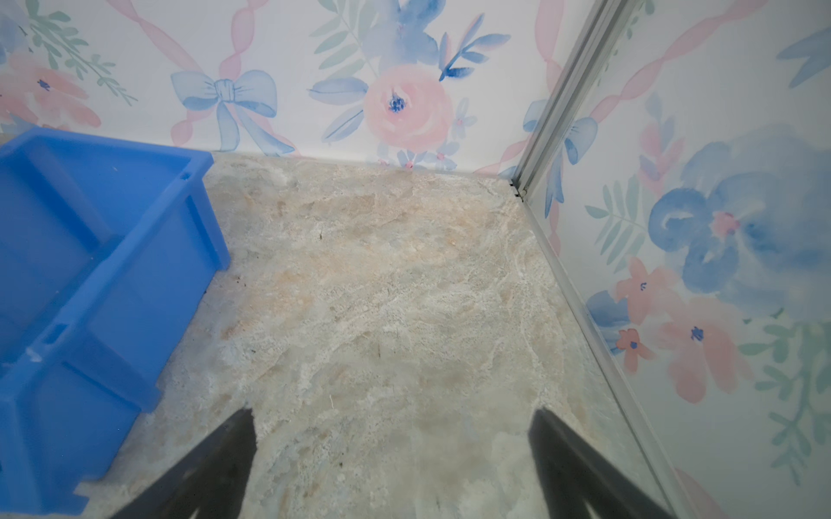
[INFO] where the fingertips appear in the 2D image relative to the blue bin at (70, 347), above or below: Below.
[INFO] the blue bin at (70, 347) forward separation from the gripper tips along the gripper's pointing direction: 5.6 cm.
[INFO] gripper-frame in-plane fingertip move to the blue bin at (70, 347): Left by 17.8 cm, down by 2.1 cm.
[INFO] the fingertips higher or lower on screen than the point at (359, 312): Lower.
